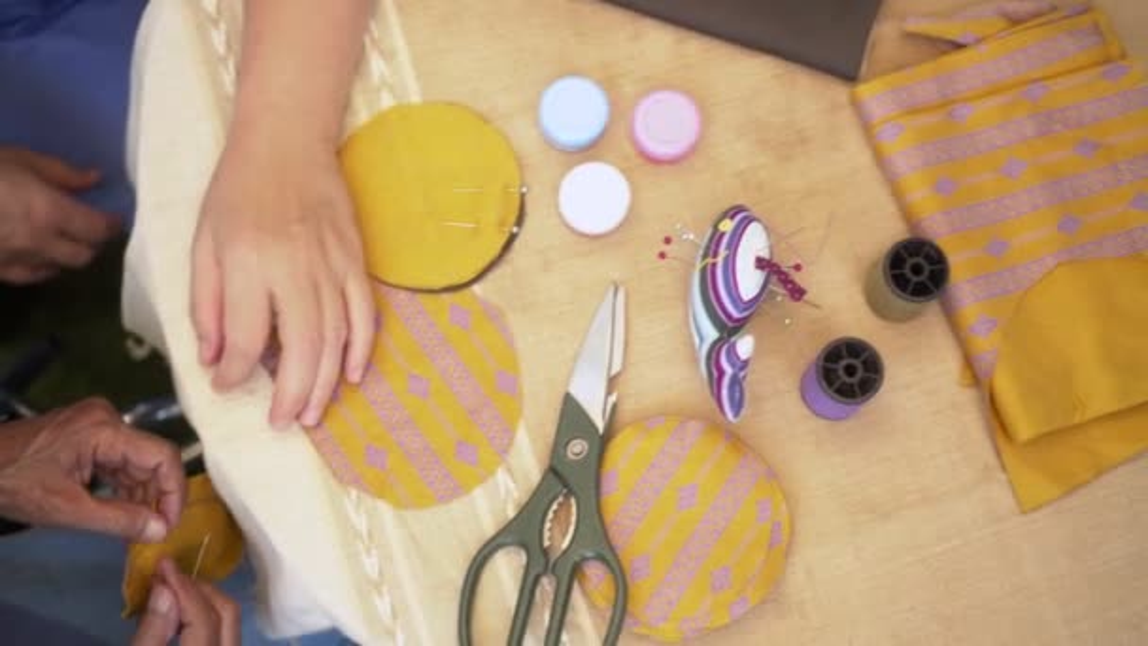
the black thread spool @ (907,280) real width: 36 mm
measured depth of the blue plastic lid @ (573,114): 742 mm
